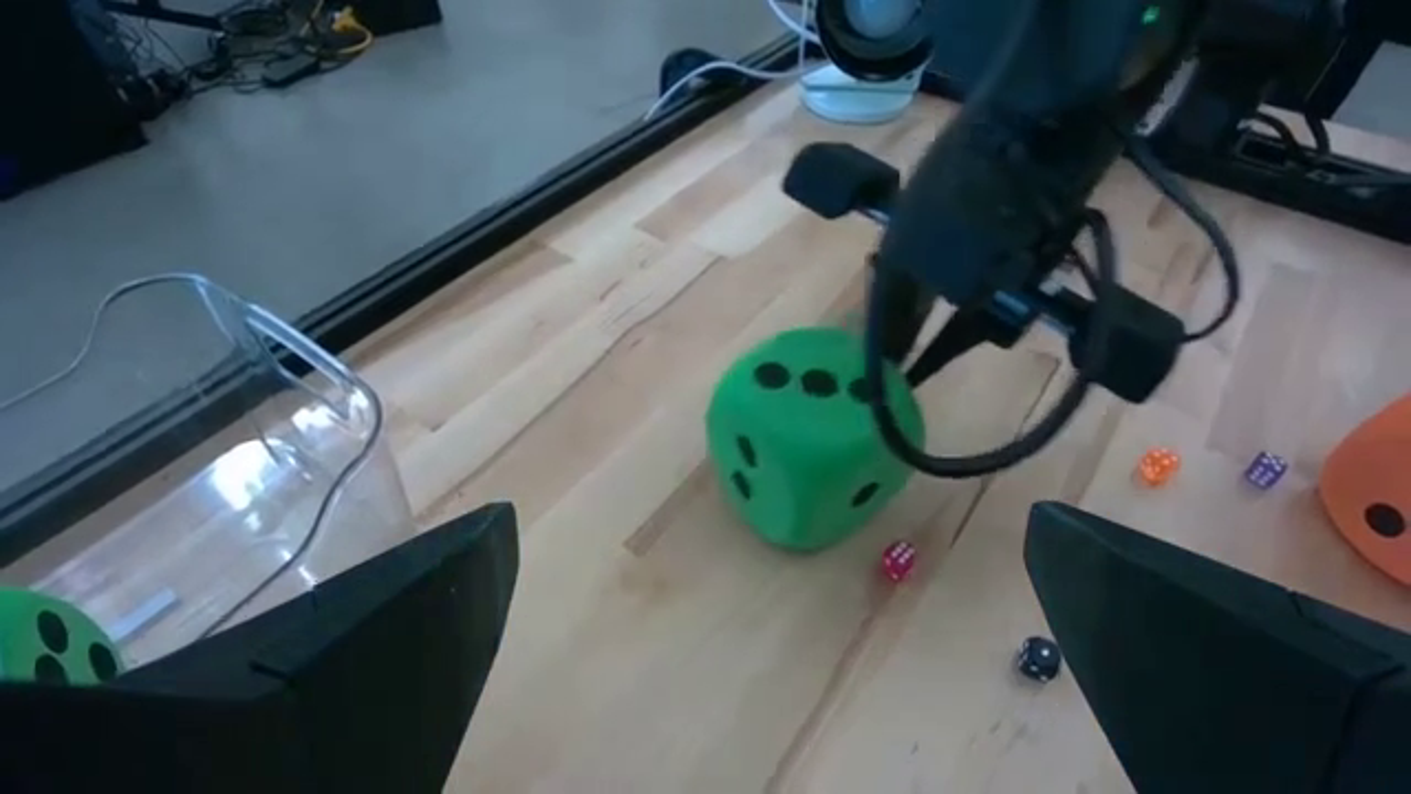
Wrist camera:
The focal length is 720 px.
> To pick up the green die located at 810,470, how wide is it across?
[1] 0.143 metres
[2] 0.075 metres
2
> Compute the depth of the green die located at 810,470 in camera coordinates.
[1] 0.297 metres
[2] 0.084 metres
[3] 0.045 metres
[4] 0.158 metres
1
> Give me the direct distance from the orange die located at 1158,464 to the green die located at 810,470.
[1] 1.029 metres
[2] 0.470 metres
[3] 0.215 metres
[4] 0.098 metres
3
